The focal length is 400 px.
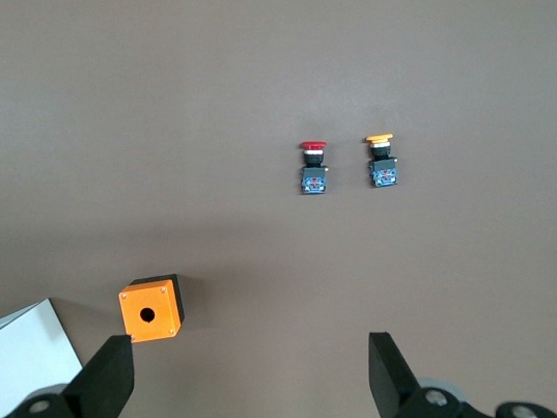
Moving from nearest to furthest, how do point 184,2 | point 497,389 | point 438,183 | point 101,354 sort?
point 101,354
point 184,2
point 438,183
point 497,389

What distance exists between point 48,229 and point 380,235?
20.74 inches

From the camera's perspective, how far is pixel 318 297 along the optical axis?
2.144ft

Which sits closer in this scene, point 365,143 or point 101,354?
point 101,354

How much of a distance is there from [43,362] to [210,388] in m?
0.255

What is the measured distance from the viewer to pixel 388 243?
0.643 m

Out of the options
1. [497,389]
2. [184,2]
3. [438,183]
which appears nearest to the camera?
[184,2]

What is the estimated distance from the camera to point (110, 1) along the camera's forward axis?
586 millimetres

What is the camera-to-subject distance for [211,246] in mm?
639

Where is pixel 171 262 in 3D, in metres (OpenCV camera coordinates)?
(-0.170, 0.086, 0.642)

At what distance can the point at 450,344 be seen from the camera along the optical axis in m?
0.667

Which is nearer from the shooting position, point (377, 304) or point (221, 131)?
point (221, 131)

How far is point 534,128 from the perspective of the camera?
0.620 metres

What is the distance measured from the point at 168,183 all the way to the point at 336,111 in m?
0.283

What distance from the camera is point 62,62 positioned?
0.598m

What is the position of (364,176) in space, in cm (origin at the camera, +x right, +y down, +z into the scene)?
(13.4, -5.1, 62.8)

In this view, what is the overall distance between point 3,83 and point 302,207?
0.497 metres

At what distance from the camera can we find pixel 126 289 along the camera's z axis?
594mm

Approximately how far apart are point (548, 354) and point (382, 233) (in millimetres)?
350

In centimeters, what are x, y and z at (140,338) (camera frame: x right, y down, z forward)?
(-20.2, 19.0, 59.2)

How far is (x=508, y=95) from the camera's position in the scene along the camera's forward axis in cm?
61.3

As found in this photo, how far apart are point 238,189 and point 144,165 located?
15.0 centimetres
